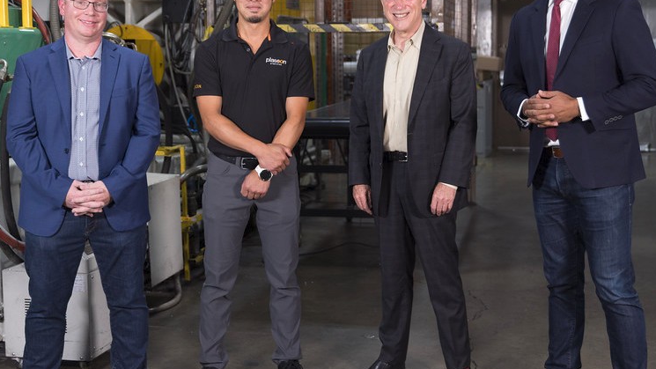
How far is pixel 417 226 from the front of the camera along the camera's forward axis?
2972 millimetres

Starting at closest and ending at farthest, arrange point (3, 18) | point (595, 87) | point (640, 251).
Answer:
1. point (595, 87)
2. point (3, 18)
3. point (640, 251)

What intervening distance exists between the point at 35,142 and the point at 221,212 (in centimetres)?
68

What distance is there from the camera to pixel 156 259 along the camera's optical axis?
423 centimetres

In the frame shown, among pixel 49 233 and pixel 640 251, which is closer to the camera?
pixel 49 233

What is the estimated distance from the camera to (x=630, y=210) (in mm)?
2675

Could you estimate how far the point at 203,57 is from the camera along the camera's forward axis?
9.97 ft

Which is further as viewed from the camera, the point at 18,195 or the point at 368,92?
the point at 18,195

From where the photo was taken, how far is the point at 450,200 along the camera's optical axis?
9.48 feet

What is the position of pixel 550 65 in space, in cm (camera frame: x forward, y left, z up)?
(271, -73, 39)

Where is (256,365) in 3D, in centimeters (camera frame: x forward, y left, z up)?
(354, 30, -75)

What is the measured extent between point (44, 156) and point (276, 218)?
0.84 meters

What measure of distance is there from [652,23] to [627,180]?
915 cm

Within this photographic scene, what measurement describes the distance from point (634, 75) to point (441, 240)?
0.87 m

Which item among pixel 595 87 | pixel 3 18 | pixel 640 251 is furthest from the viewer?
pixel 640 251

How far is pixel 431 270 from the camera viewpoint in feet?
9.86

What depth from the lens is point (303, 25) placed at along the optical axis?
17.3ft

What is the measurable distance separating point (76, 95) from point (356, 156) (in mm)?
999

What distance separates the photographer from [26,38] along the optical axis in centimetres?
373

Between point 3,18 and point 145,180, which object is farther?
point 3,18

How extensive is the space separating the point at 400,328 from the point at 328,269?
6.58 feet

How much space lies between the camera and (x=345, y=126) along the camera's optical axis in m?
4.59

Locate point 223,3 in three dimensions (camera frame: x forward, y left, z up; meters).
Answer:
(6.22, 0.77, 1.34)
